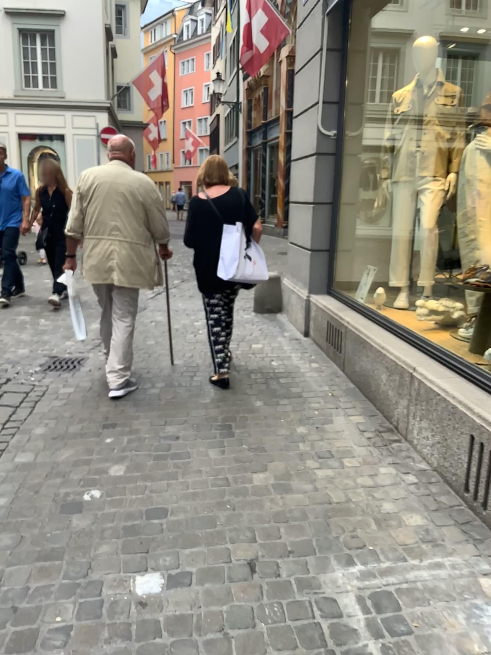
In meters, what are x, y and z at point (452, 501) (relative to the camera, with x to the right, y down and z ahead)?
(0.89, 0.77, 2.34)

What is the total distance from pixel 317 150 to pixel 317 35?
0.97 m

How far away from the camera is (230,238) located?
3602 mm

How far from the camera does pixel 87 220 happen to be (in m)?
3.49

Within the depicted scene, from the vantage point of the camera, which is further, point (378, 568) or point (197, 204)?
point (197, 204)

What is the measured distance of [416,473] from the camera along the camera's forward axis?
2.56 metres

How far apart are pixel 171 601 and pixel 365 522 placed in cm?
84

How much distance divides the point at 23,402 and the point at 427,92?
344cm

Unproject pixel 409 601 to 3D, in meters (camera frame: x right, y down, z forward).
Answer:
(0.54, 0.91, 1.78)

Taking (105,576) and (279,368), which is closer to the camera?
(105,576)

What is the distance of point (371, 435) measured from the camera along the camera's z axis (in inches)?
117

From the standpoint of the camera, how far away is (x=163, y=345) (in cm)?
466

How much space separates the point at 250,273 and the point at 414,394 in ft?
4.38

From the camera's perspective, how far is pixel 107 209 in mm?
3459

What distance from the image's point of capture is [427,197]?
3.78 m

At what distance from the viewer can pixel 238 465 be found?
8.75 feet

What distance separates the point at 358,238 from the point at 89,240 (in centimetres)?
237

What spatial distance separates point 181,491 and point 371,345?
1.57 meters

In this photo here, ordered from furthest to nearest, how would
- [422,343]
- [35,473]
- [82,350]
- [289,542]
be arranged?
[82,350] > [422,343] > [35,473] > [289,542]

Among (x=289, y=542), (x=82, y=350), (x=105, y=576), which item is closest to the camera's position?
(x=105, y=576)

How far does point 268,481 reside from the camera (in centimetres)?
252

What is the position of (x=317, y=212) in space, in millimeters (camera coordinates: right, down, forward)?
(645, -958, 4875)

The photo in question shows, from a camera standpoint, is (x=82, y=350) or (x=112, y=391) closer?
(x=112, y=391)
